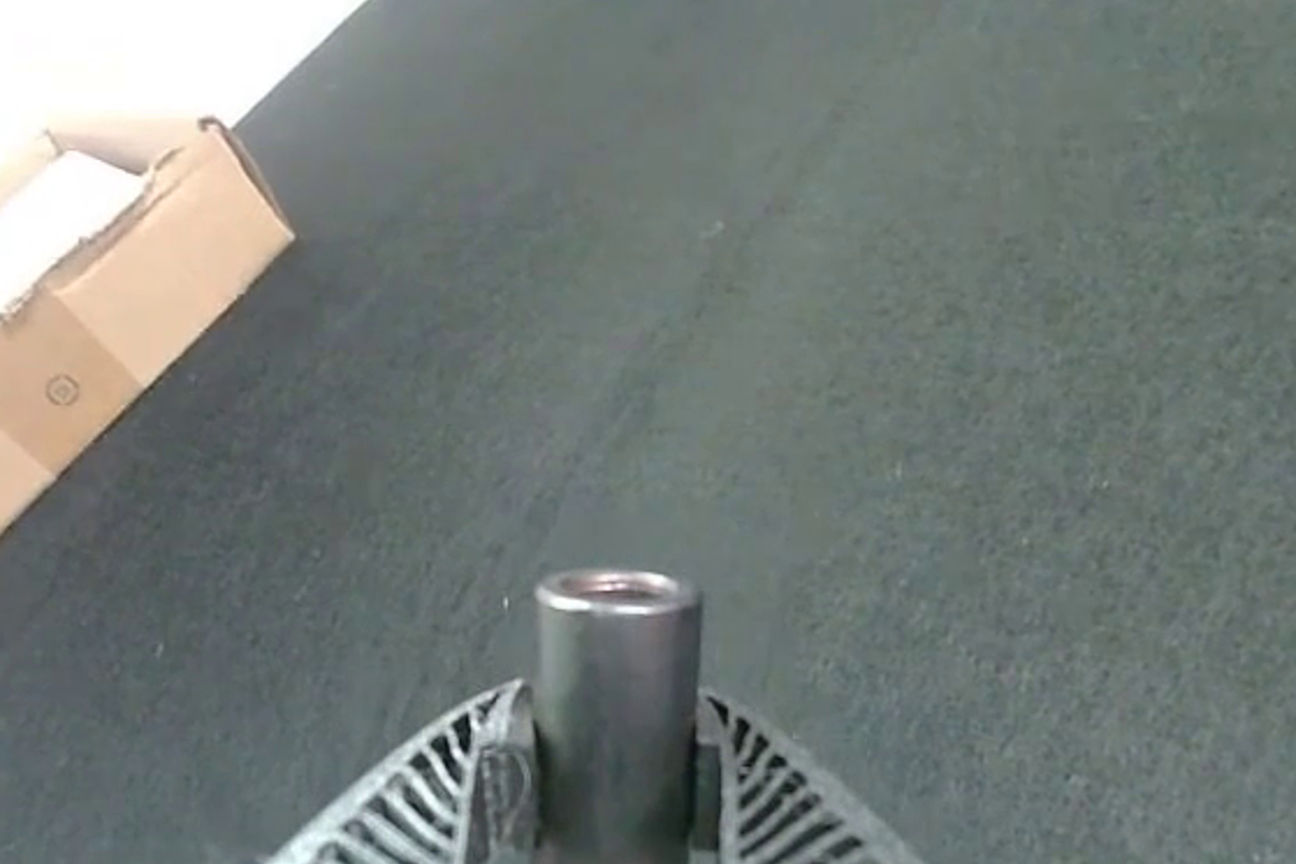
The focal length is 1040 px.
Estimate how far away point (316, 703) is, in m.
0.25
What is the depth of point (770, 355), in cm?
26.9
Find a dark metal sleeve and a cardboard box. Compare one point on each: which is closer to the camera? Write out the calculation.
Dark metal sleeve: at (615, 633), depth ≈ 11.3 cm
Cardboard box: at (12, 385), depth ≈ 34.8 cm
Comparison: 11.3 < 34.8
Closer: dark metal sleeve
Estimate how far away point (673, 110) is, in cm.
36.0
